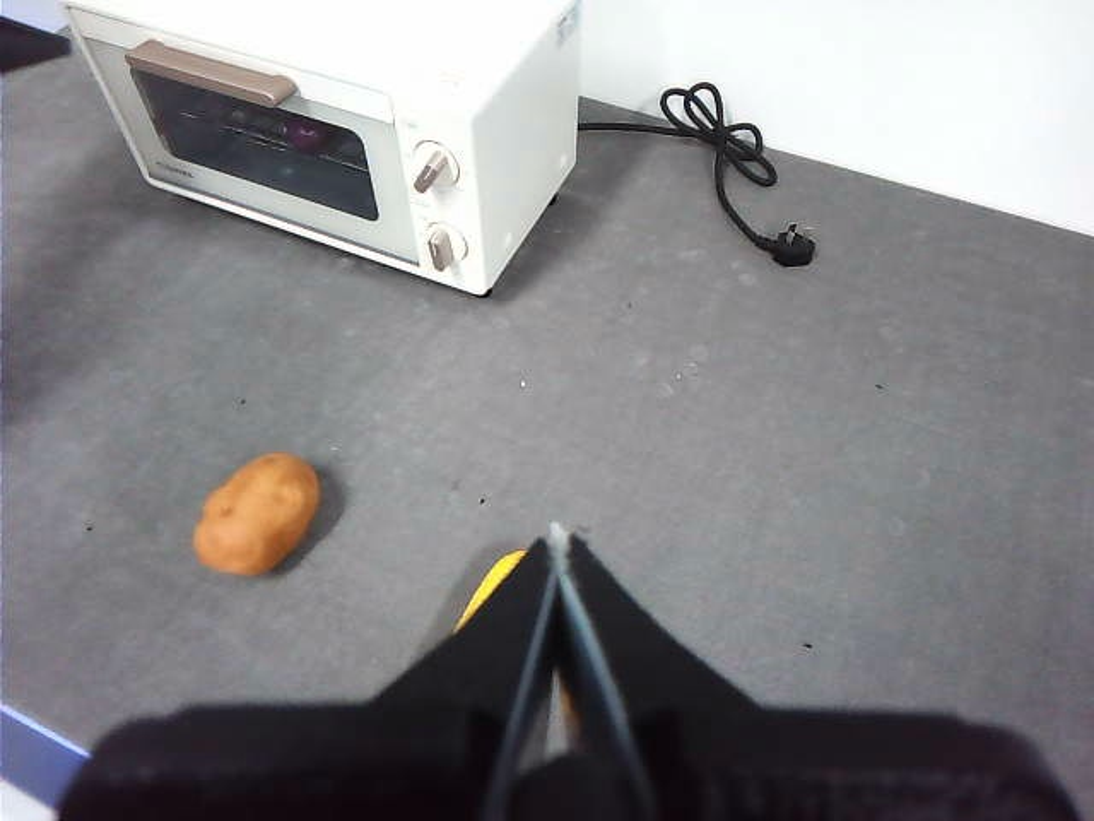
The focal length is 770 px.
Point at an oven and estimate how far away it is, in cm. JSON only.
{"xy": [496, 103], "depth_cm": 55.2}
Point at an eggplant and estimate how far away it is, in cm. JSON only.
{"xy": [306, 130], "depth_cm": 59.8}
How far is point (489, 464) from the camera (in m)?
0.596
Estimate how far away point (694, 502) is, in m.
0.584
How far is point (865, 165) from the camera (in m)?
0.823
